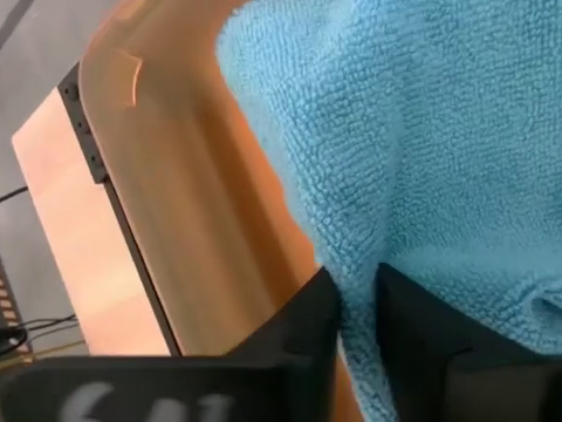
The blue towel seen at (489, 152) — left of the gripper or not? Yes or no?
No

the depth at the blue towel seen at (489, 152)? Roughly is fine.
About 4 in

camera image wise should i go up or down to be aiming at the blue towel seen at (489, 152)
Up

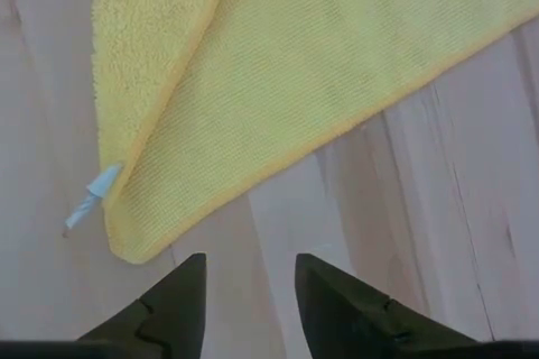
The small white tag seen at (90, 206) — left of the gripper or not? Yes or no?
Yes

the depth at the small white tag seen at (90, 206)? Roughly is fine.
About 7 in

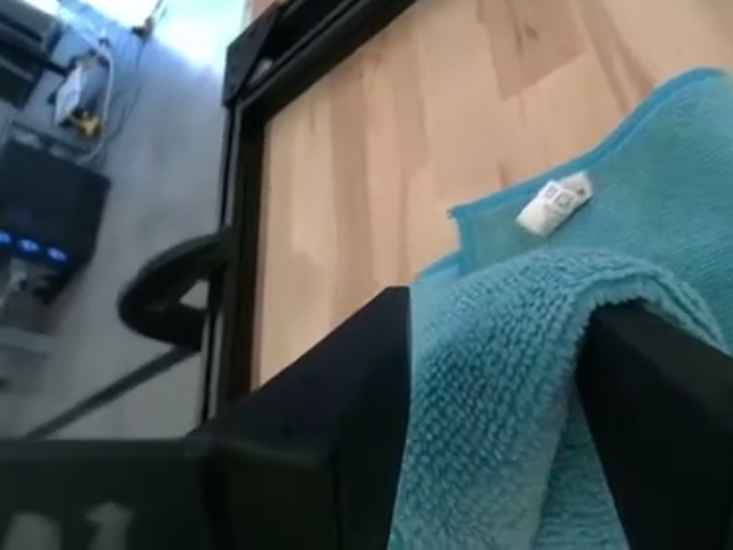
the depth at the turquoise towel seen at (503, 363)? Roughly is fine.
About 4 in

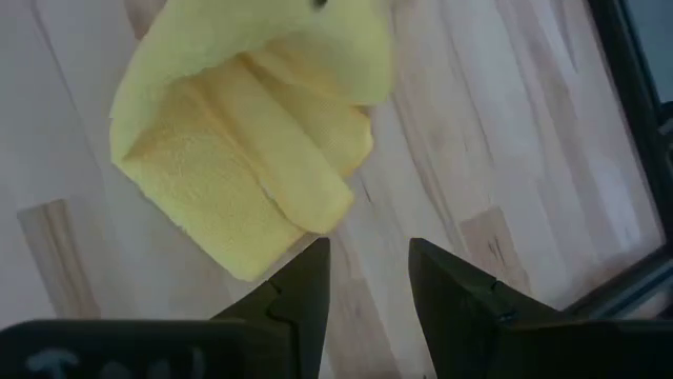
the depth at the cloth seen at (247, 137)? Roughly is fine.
About 8 in

